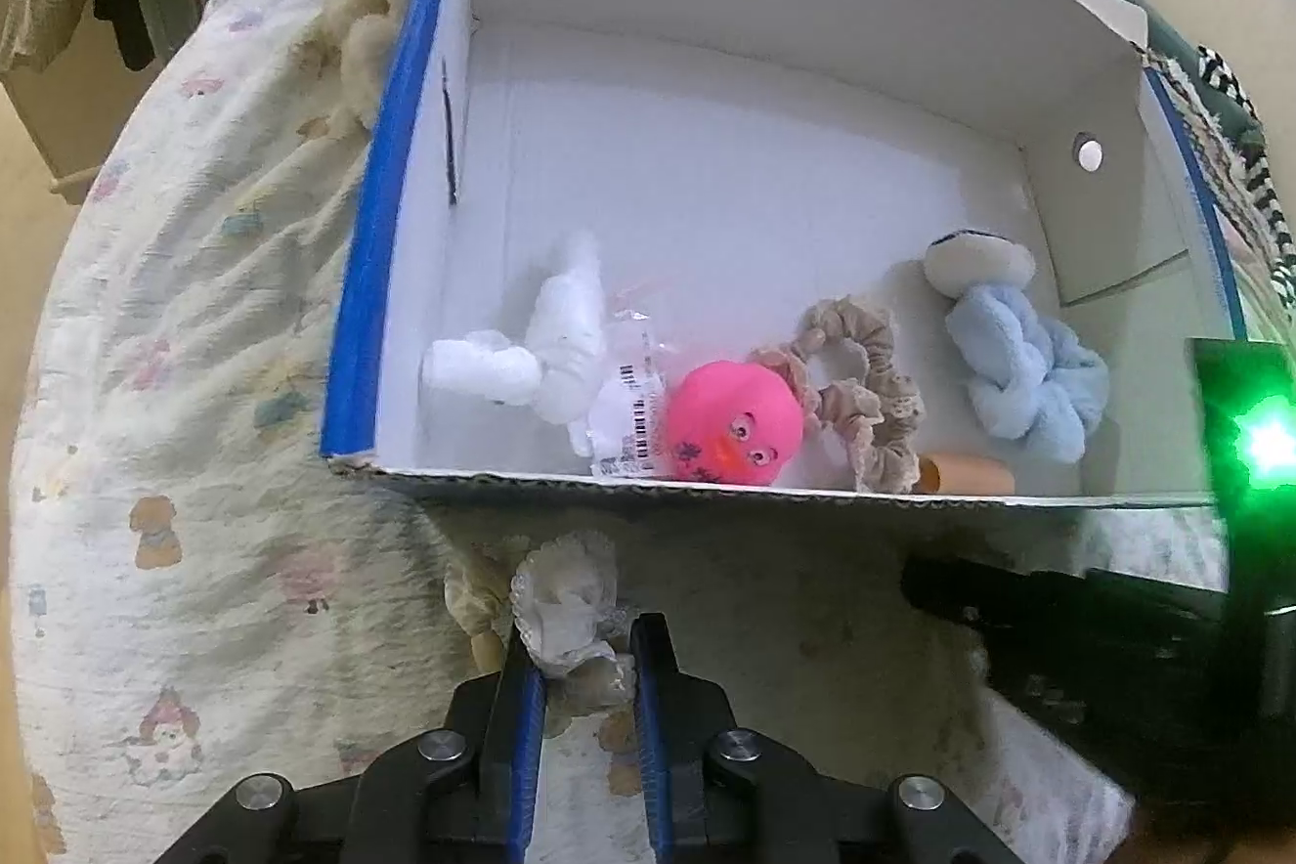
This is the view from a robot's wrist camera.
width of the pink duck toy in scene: 4.4 cm
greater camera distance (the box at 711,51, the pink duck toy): the box
